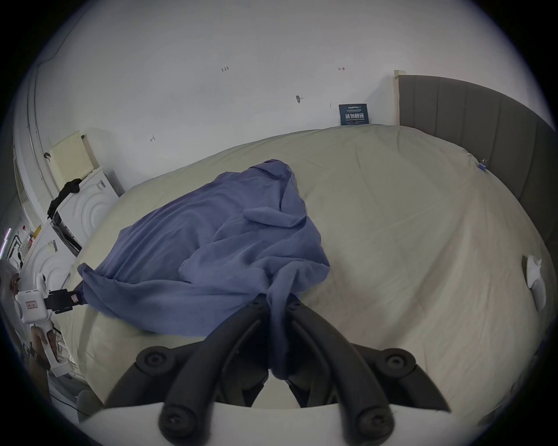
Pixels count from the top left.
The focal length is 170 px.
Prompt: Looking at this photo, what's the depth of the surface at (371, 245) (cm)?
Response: approximately 21.0 centimetres

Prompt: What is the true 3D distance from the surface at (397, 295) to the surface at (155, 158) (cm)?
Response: approximately 139.7 centimetres

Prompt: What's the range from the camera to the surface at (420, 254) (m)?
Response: approximately 0.175 metres

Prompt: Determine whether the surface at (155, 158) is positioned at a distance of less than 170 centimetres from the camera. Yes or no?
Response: yes

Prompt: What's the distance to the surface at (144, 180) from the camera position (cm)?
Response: approximately 101.9 centimetres

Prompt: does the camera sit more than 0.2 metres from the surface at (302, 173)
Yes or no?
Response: yes

